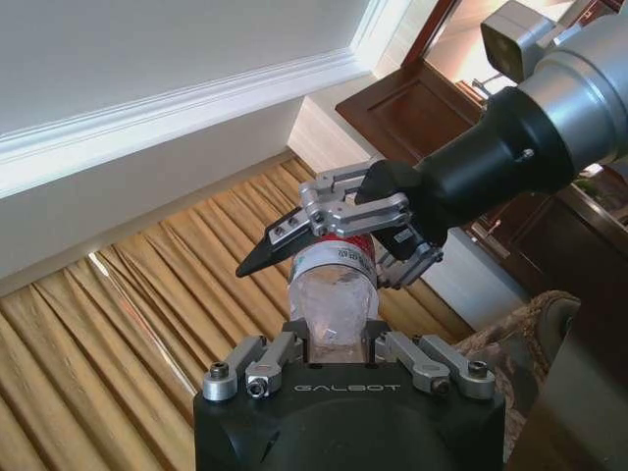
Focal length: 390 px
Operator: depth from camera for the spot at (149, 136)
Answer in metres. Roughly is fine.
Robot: About 1.79 metres.
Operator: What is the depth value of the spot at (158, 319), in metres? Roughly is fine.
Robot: It's roughly 2.15 metres from the lens.
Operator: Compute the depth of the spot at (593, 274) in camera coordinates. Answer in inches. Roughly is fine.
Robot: 80 inches from the camera.
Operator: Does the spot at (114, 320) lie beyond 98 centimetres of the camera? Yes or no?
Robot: Yes
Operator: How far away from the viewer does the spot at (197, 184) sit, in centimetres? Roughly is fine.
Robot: Somewhere near 236 centimetres.
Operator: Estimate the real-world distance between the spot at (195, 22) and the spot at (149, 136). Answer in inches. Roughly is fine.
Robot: Estimated: 22 inches.
